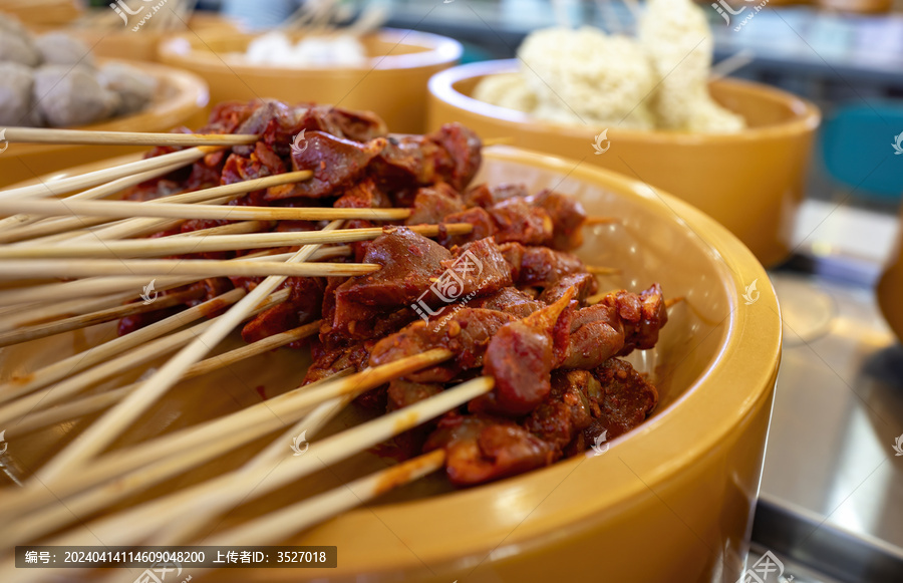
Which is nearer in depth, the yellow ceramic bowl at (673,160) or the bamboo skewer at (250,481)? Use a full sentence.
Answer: Between the yellow ceramic bowl at (673,160) and the bamboo skewer at (250,481), the one closer to the camera is the bamboo skewer.
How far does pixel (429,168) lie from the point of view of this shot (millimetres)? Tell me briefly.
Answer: Pixel (429,168) lies at roughly 380 millimetres from the camera.
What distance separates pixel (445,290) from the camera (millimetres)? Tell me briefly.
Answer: The scene depth at pixel (445,290) is 308 millimetres.
